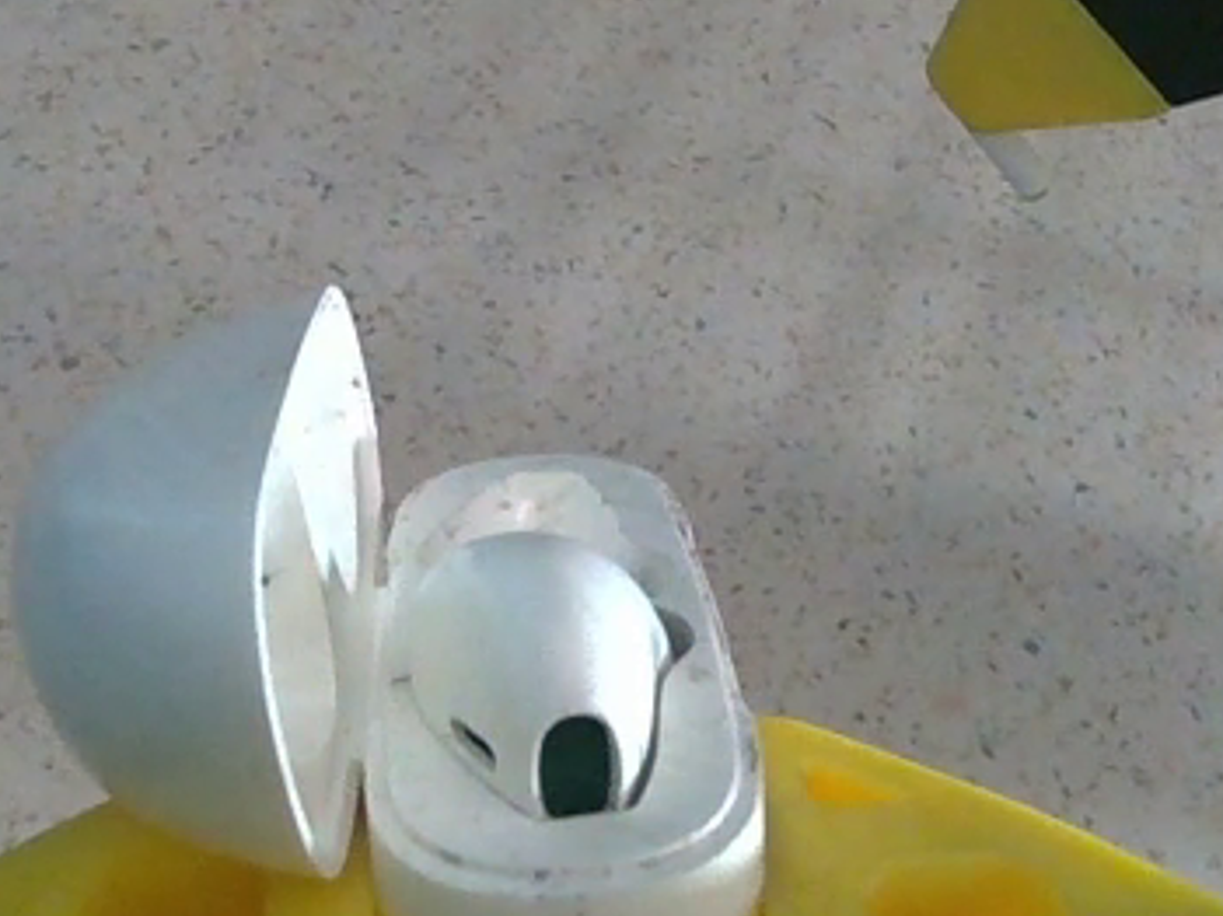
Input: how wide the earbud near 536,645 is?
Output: around 1.5 centimetres
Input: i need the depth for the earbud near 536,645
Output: around 6.6 centimetres
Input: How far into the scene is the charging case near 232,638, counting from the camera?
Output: around 5.9 centimetres
